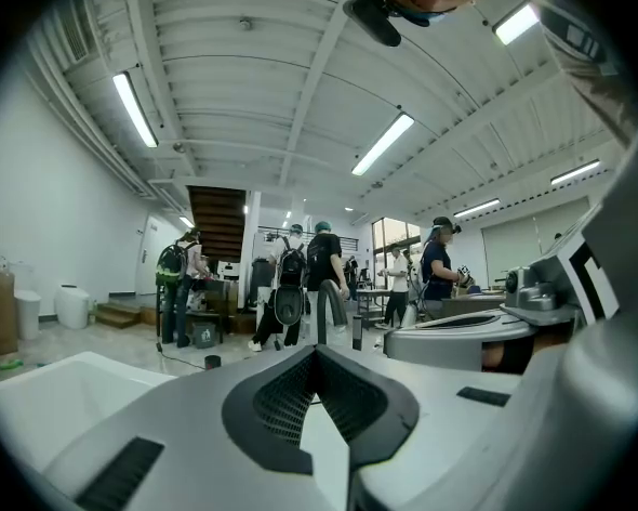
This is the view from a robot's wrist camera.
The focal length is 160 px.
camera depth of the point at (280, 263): 6 feet
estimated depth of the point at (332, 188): 11 feet
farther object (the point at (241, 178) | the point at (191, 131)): The point at (241, 178)
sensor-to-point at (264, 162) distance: 8 feet
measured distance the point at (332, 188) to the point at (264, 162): 5 feet
